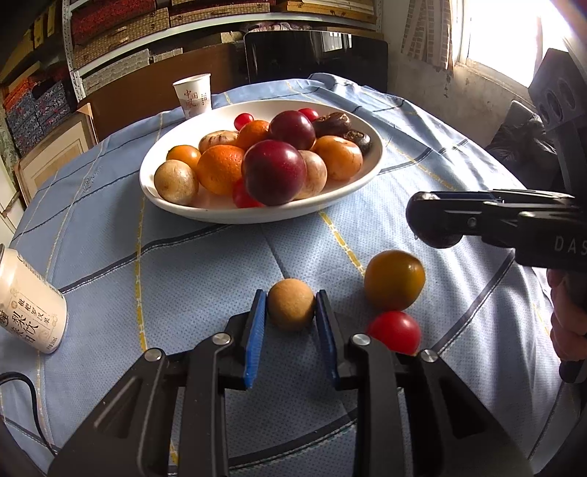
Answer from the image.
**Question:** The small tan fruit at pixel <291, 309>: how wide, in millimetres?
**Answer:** The small tan fruit at pixel <291, 309>: about 24 millimetres.

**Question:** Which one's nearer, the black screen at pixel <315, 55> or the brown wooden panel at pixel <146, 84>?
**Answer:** Looks like the brown wooden panel.

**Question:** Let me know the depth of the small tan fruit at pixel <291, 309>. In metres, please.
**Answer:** Depth: 0.109 metres.

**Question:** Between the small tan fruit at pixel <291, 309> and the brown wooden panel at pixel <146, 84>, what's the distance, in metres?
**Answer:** Just about 1.261 metres.

